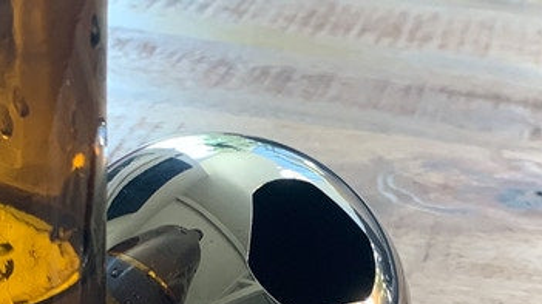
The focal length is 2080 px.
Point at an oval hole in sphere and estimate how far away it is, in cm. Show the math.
Position in the image: (308, 249)
Endpoints: (260, 189), (351, 301)
Apparent size = √((351 - 260)² + (301 - 189)²) = 144 px
True size ≈ 2.5 cm
Depth = focal length × true size / apparent size = 2080 × 2.5 / 144 = 36.1 cm
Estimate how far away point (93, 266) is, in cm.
30.5
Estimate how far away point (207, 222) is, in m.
0.344
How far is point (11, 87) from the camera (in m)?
0.290
